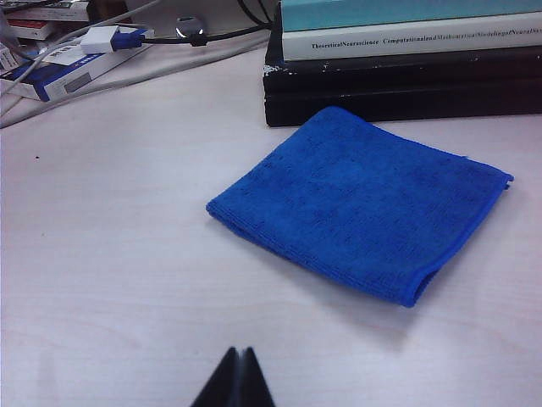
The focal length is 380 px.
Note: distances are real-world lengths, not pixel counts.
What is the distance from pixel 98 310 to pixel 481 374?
0.217 metres

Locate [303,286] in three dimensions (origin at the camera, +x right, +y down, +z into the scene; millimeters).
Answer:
(17, 52, 237)

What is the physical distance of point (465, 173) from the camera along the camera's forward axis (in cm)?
27.8

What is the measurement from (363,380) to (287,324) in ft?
0.162

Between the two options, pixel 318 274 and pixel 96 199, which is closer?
pixel 318 274

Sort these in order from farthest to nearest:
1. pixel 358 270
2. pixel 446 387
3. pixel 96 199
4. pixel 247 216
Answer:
pixel 96 199 > pixel 247 216 > pixel 358 270 > pixel 446 387

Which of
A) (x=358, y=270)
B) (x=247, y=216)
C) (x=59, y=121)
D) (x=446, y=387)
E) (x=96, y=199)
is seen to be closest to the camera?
(x=446, y=387)

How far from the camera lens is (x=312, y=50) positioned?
360 mm

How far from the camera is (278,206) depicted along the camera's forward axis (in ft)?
0.881

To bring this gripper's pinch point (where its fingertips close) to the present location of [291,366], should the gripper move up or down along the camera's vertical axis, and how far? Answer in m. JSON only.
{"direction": "down", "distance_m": 0.048}

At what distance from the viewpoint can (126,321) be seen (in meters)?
0.231

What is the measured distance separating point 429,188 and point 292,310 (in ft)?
0.428

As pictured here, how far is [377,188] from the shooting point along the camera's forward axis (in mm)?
276

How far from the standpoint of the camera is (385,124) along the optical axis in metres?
0.363

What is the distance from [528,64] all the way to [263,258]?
0.284m

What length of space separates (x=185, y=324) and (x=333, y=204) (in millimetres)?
124

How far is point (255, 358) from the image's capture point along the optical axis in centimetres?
20.3

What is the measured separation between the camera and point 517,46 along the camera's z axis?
34.0 cm

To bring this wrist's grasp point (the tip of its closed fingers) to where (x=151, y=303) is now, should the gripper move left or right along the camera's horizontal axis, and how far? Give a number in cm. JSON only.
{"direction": "left", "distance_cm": 6.8}

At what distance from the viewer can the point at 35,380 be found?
0.209 meters

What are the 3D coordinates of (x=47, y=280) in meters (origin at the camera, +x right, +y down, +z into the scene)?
(-0.154, 0.053, 0.262)

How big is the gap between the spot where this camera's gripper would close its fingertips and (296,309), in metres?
0.134

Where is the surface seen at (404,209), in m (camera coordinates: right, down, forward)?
(0.086, 0.005, 0.259)

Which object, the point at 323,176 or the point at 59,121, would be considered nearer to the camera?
the point at 323,176

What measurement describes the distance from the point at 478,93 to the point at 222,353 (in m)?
0.305

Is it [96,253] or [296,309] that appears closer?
[296,309]

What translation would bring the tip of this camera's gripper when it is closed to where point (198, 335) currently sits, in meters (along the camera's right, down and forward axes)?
(-0.035, 0.038, 0.124)
